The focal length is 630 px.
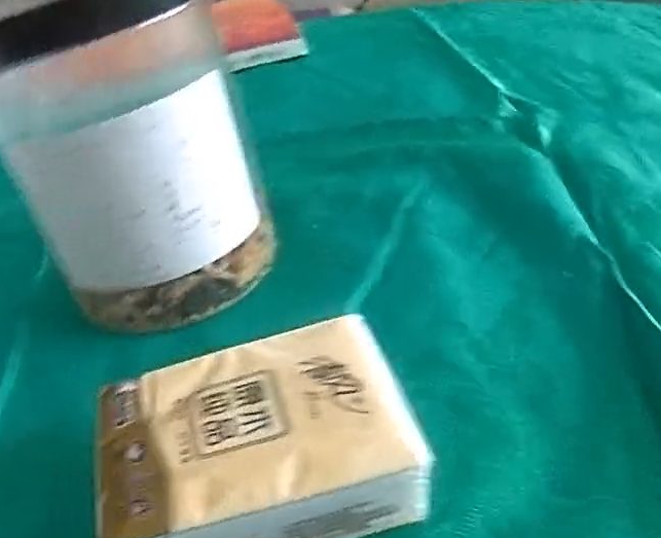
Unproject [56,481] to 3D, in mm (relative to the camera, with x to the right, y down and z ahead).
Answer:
(-81, 62, 168)

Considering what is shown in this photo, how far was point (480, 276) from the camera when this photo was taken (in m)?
0.221

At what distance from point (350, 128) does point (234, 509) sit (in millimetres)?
242

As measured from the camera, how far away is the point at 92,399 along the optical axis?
19.4cm

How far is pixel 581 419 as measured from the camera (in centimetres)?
16.7

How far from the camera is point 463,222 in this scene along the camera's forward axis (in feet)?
0.816

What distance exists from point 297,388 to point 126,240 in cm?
8.0

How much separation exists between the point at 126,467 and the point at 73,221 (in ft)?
0.292

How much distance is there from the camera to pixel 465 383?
7.17 inches

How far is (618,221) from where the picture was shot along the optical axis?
0.785ft

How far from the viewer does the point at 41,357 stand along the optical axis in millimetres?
217

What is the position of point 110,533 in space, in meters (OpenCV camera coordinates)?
(-0.047, 0.057, 0.123)

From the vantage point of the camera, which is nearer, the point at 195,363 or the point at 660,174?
the point at 195,363

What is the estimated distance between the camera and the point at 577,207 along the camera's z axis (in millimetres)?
249

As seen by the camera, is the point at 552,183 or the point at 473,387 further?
the point at 552,183

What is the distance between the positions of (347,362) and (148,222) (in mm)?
79

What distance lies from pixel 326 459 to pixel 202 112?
10.6 centimetres

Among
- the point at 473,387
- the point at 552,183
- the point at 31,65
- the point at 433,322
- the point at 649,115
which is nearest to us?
the point at 31,65

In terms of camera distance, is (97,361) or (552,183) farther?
(552,183)

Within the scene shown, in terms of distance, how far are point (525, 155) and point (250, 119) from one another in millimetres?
157

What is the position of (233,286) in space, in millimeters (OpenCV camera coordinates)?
(-34, 6, 222)

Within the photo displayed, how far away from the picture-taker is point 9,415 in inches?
7.62

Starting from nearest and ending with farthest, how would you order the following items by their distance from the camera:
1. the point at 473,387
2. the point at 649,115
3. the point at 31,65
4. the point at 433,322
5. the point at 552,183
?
the point at 31,65, the point at 473,387, the point at 433,322, the point at 552,183, the point at 649,115
